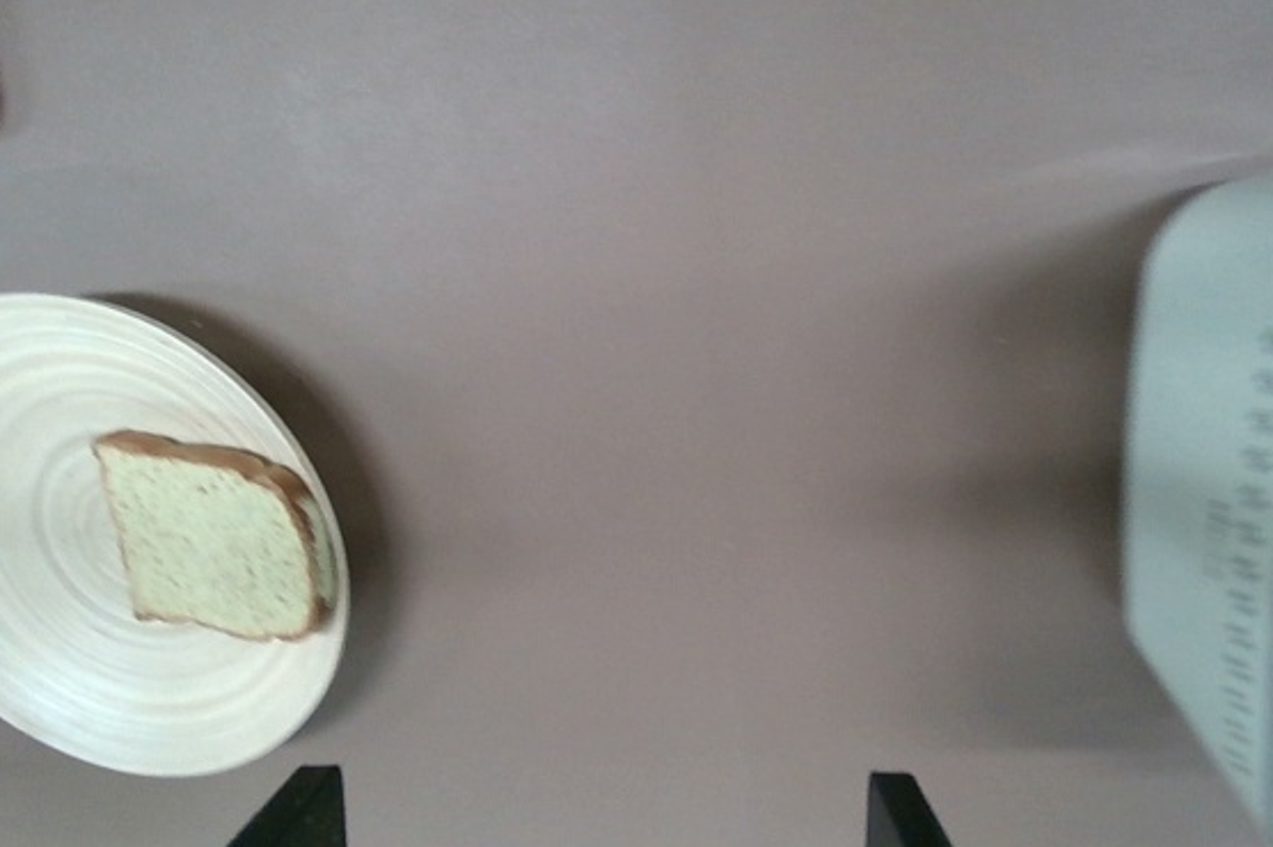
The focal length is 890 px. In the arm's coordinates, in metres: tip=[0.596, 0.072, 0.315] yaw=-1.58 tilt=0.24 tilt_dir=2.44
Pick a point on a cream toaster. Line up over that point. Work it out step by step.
Cream toaster: at (1226, 534)
Going straight down, the gripper lands at: (738, 406)
Gap right in the image: about 0.188 m
Gap up in the image: about -0.015 m
Image right, in the arm's axes = (cos(yaw), sin(yaw)) = (cos(-1.58), sin(-1.58)) = (-0.009, -1.000)
Image up, in the arm's axes = (-sin(yaw), cos(yaw)) = (1.000, -0.009)
Move = gap right * image right + gap up * image up = 0.188 * (-0.009, -1.000) + (-0.015) * (1.000, -0.009) = (-0.017, -0.188) m
New position = tip + move = (0.596, 0.072) + (-0.017, -0.188) = (0.579, -0.116) m
Distance to move = sqrt((-0.017)^2 + (-0.188)^2) = 0.189 m
Lined up already (within 0.02 m)? 0.189 >= 0.02, so no
